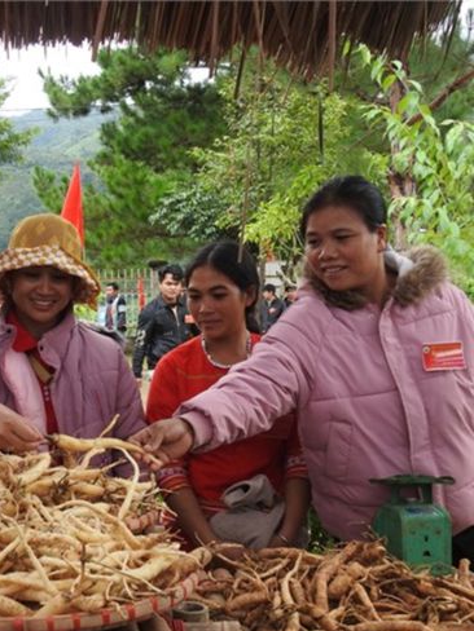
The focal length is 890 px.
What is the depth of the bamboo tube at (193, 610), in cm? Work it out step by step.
Endpoints: (173, 611), (209, 611)
True size ≈ 7.2 cm
Apparent size = 209 - 173 = 36 px
Depth = focal length * true size / apparent size = 890 * 7.2 / 36 = 178.0 cm
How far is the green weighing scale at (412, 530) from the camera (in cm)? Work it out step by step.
Endpoints: (414, 474), (414, 566)
True size ≈ 22.7 cm
Apparent size = 566 - 474 = 92 px
Depth = focal length * true size / apparent size = 890 * 22.7 / 92 = 219.6 cm
